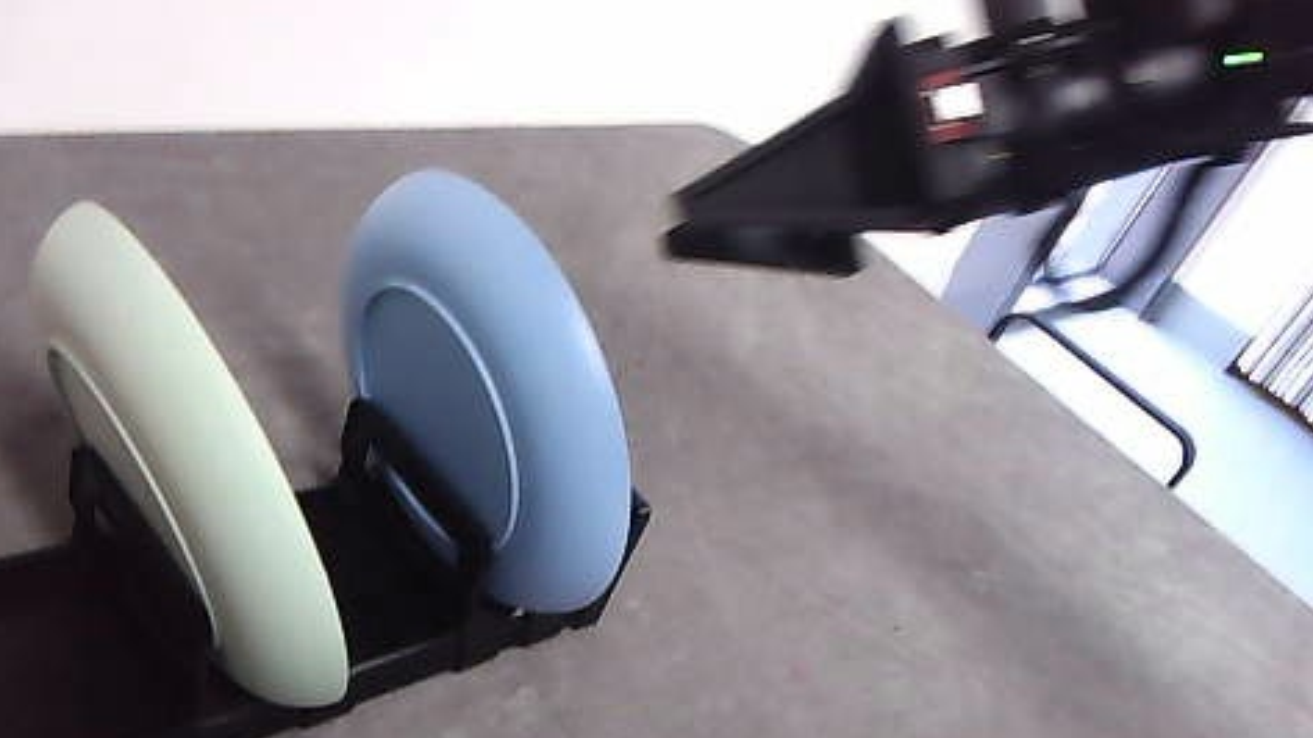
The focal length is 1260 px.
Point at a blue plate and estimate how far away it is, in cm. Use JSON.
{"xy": [473, 345], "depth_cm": 47.6}
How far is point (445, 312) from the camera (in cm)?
48.3
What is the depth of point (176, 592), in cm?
45.3
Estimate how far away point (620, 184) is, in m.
1.03
